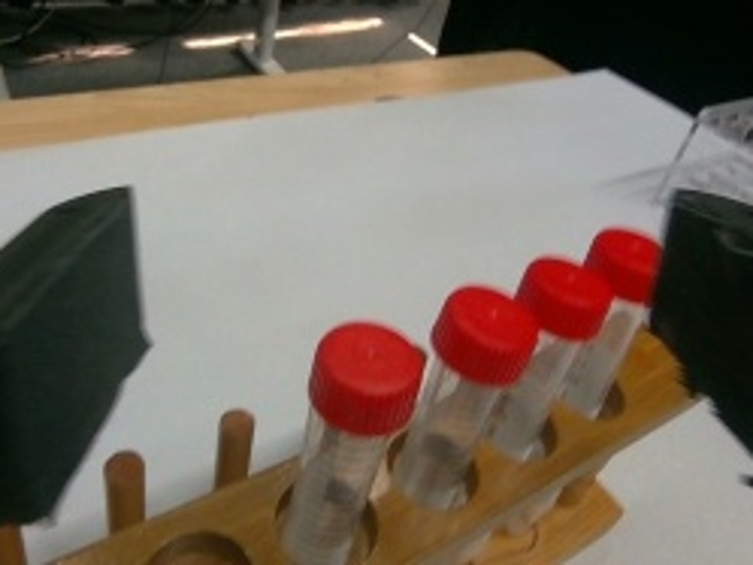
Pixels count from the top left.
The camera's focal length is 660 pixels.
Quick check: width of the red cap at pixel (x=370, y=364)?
2.0 cm
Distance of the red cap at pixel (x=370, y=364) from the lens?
12.3 cm
